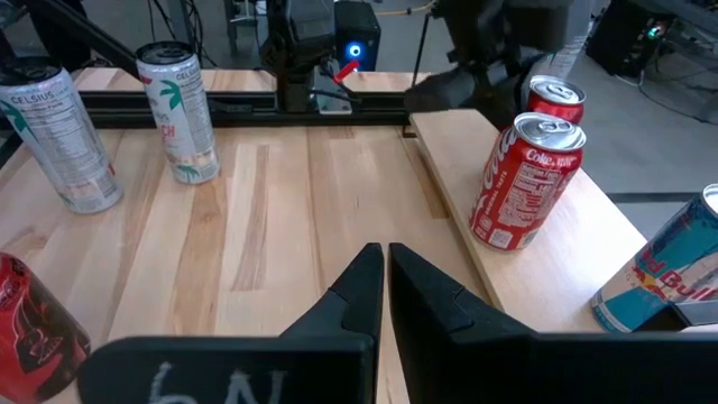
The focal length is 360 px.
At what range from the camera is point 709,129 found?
7.970 feet

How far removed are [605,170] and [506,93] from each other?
2.090 meters

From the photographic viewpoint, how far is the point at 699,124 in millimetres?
2470

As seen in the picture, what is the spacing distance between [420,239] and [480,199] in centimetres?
9.8

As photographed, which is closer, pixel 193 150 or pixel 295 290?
pixel 295 290

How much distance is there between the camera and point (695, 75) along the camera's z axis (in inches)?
112.57

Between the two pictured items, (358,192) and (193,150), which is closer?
(193,150)

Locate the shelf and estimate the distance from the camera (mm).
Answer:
(527, 269), 345 mm

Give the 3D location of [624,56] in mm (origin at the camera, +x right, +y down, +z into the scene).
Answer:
(2113, -1116, 2842)

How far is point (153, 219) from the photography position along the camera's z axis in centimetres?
40.4

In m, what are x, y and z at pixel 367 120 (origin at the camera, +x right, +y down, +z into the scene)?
(0.017, -0.122, 0.574)

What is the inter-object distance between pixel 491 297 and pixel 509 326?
29.8 centimetres

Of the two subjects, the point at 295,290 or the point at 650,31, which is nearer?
the point at 295,290

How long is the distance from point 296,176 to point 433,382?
0.427 metres

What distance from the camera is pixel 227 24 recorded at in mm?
2615

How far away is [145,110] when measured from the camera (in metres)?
0.531

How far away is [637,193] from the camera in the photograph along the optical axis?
6.151 feet

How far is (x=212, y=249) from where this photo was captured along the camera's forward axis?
0.383 m
